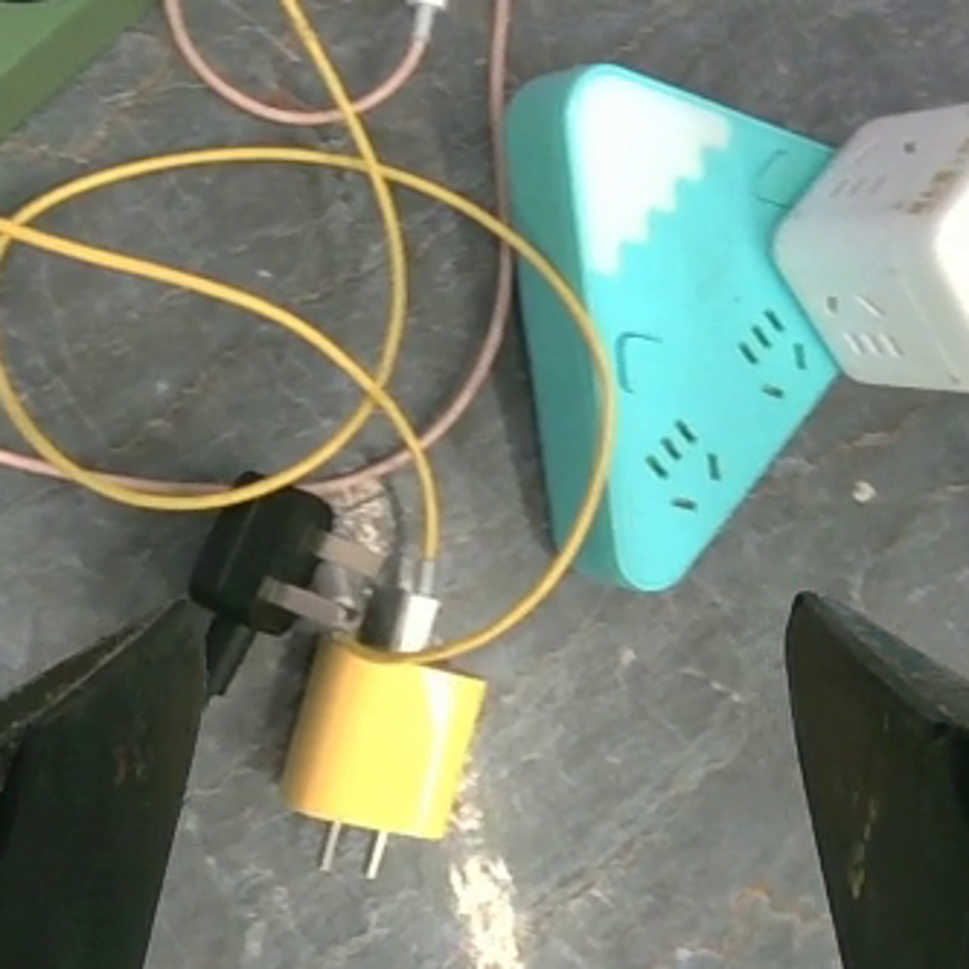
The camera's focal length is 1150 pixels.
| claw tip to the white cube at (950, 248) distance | 0.168 m |
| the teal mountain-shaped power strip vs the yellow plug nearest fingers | the yellow plug |
